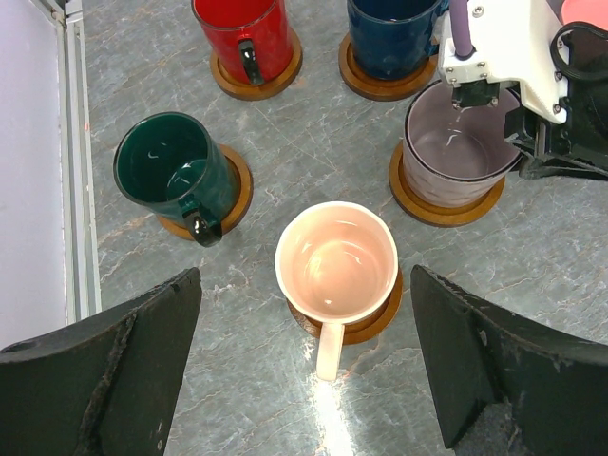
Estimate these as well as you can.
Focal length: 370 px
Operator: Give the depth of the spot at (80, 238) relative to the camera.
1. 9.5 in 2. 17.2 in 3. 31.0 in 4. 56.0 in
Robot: 2
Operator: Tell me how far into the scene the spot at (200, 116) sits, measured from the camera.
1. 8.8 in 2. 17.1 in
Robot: 2
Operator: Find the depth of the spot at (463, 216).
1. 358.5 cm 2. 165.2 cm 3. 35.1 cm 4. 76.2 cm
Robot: 3
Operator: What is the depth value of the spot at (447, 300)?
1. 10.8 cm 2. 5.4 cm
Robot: 1
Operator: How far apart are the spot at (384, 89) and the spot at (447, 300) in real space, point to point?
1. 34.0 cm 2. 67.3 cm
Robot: 1
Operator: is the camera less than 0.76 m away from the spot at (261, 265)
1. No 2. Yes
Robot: 2
